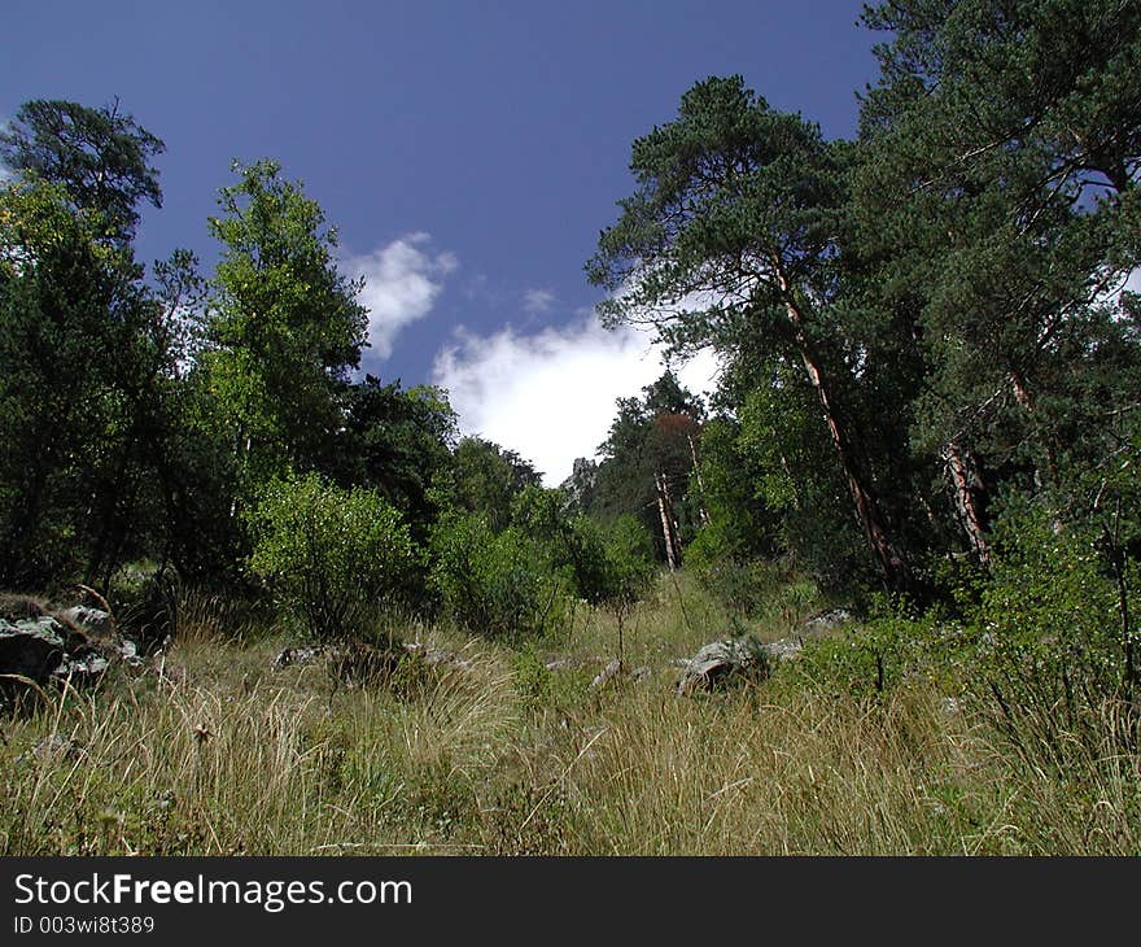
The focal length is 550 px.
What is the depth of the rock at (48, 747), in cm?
279.9
